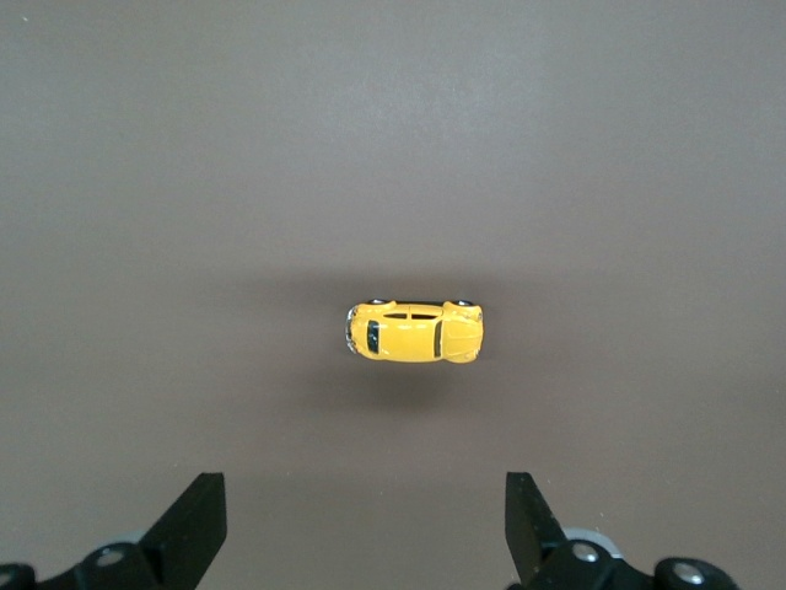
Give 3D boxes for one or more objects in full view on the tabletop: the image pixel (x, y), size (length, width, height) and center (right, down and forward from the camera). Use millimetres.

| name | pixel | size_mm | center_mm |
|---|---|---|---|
| yellow toy car | [376, 330] | [106, 46, 32] | [17, 28, 379] |

